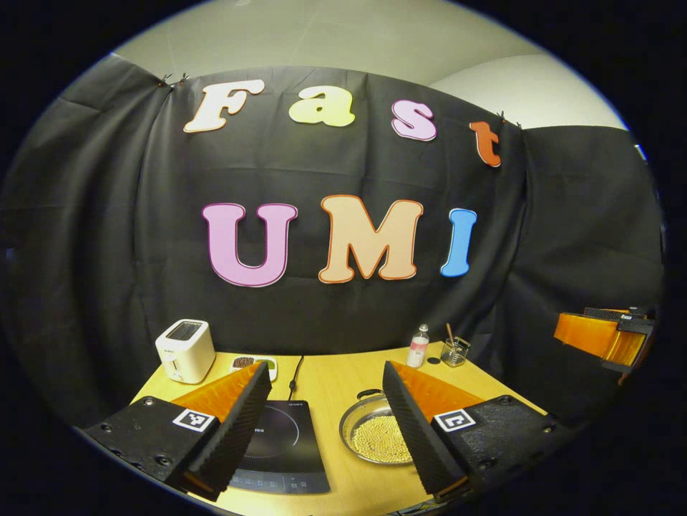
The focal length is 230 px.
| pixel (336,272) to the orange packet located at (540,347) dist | No orange packet in this image |
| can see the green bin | Nope |
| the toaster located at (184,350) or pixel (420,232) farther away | Pixel (420,232) |
